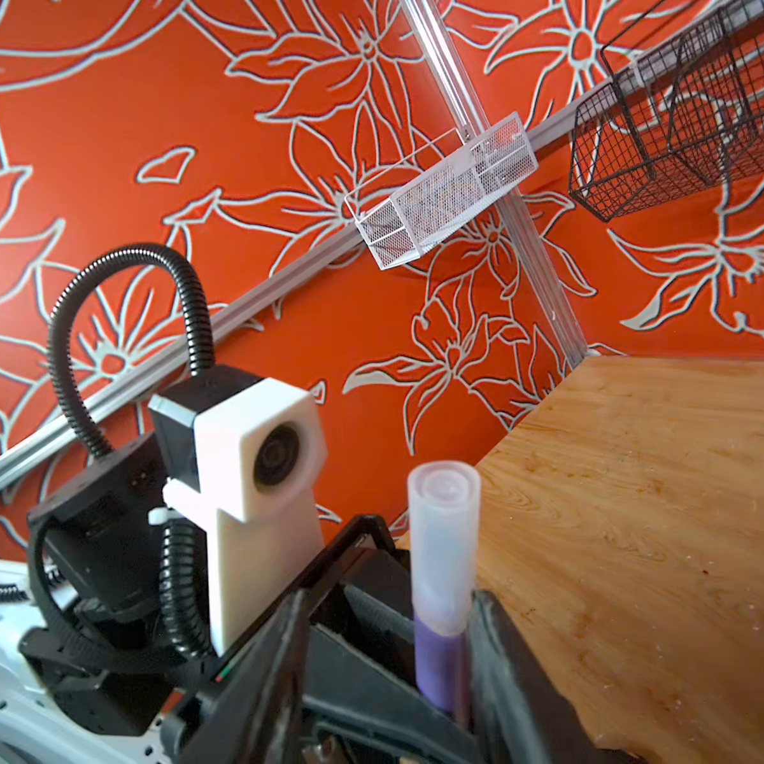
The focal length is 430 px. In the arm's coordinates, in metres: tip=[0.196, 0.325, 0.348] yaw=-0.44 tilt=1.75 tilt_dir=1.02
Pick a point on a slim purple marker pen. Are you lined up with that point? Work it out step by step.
Slim purple marker pen: at (443, 484)
Where the gripper would land, going straight down: (472, 738)
Gap right in the image ~ 0.025 m (measured parallel to the ground, though from here the point appears left of the landing spot)
Gap up in the image ~ 0.004 m
Image right, in the arm's axes = (cos(yaw), sin(yaw)) = (cos(-0.44), sin(-0.44)) = (0.905, -0.426)
Image up, in the arm's axes = (-sin(yaw), cos(yaw)) = (0.426, 0.905)
Move = gap right * image right + gap up * image up = 0.025 * (0.905, -0.426) + 0.004 * (0.426, 0.905) = (0.024, -0.007) m
Goal = tip + move = (0.196, 0.325) + (0.024, -0.007) = (0.220, 0.318) m
Length of the move = sqrt(0.024**2 + (-0.007)**2) = 0.025 m
Lined up (within 0.02 m)? 0.025 >= 0.02, so no
